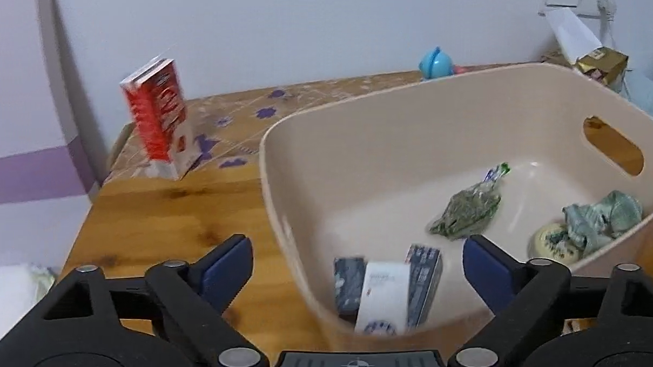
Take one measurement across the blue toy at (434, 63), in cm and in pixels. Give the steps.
Actual size ≈ 4.7 cm
Edge pixels: (419, 69), (451, 58)
Size in the image = √((451 − 419)² + (69 − 58)²) = 34 px
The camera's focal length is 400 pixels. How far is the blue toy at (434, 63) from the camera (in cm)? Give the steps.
Depth = focal length × actual size ÷ size in the image = 400 × 4.7 ÷ 34 = 55.3 cm
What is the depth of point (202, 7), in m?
0.548
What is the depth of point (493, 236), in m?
0.345
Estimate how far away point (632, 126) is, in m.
0.294
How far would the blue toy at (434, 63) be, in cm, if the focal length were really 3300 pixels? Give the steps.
Depth = focal length × actual size ÷ size in the image = 3300 × 4.7 ÷ 34 = 456.2 cm
